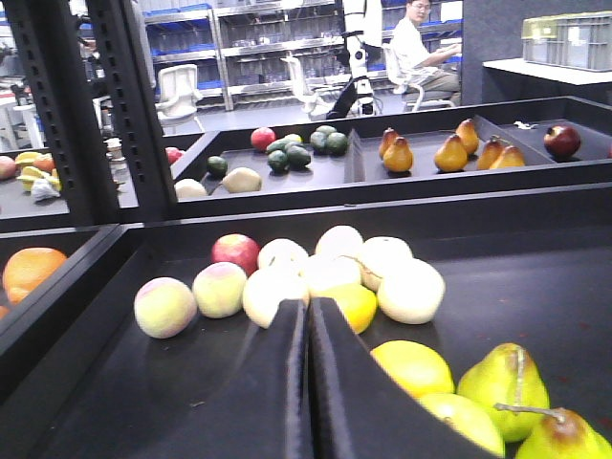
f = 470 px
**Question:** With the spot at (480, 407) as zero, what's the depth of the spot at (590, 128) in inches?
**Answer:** roughly 39.4 inches

